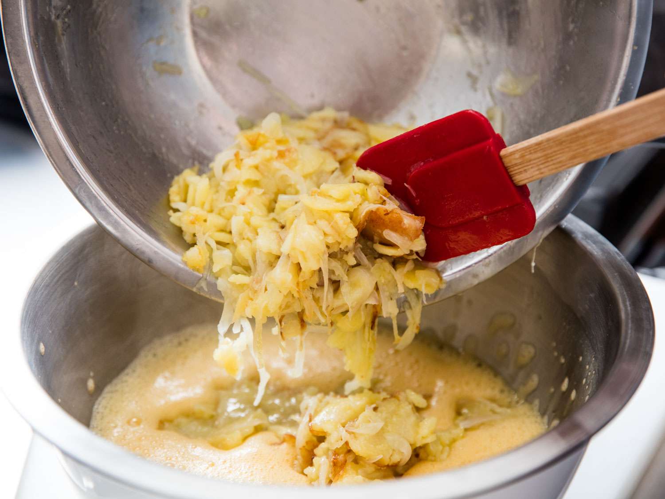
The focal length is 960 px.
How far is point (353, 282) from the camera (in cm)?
44.8
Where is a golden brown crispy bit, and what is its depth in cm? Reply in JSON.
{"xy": [391, 224], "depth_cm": 44.0}
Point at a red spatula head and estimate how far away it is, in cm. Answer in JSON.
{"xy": [454, 183], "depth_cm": 43.2}
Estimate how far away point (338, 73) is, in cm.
52.5
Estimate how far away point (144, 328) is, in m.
0.555
